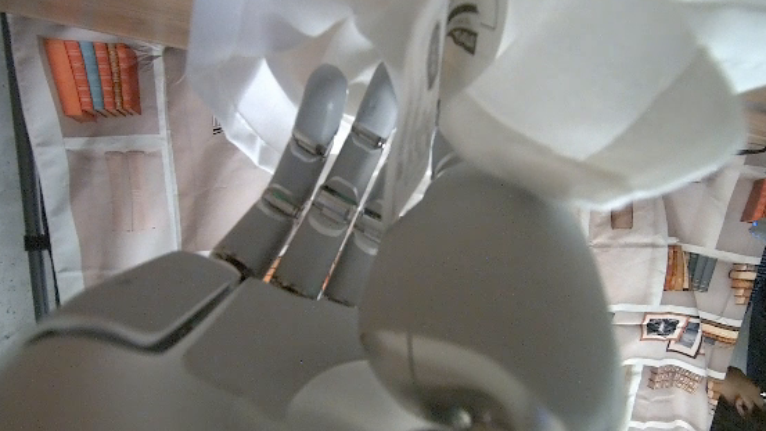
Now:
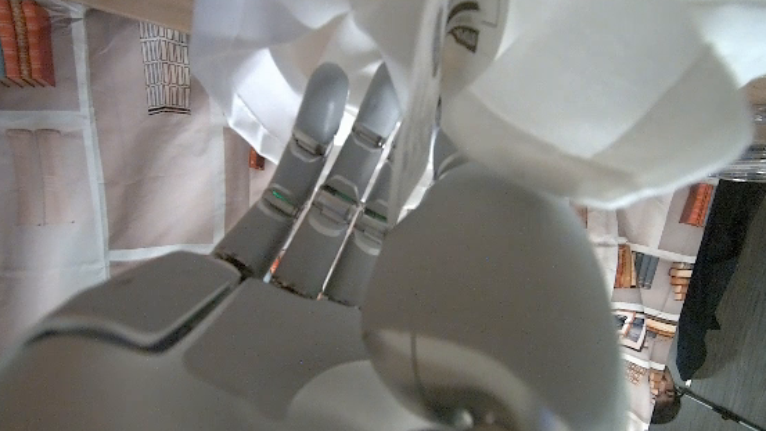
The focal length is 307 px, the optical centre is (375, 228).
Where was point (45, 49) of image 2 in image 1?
[133, 83]
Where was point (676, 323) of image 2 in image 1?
[738, 329]
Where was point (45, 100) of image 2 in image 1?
[133, 126]
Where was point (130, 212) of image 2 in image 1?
[199, 219]
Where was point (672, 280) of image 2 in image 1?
[733, 283]
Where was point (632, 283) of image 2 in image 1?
[684, 285]
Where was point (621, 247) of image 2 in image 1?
[671, 247]
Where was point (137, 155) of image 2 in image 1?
[204, 170]
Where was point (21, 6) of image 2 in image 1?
[116, 49]
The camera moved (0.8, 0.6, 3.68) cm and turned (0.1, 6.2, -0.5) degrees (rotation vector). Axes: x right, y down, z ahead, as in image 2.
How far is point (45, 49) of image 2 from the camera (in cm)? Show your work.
Same point in image 1: (133, 83)
Lens distortion: small, but non-square pixels can throw off triangulation
Estimated depth ≈ 43.9 cm
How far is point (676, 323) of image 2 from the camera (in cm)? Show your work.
Same point in image 1: (738, 329)
Lens distortion: small, but non-square pixels can throw off triangulation
Estimated depth ≈ 89.5 cm
